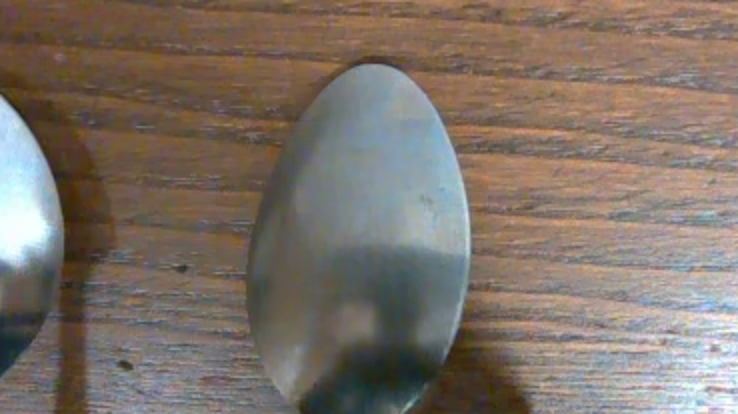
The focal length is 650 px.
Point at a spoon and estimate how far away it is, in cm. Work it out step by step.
Pixel: (359, 237)
Edge pixels: (251, 324), (457, 324)
Apparent size = 457 - 251 = 206 px
Physical size ~ 2.8 cm
Depth = focal length * physical size / apparent size = 650 * 2.8 / 206 = 8.8 cm
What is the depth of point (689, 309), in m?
0.09
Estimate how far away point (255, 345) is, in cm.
9.1
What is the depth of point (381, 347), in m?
0.09
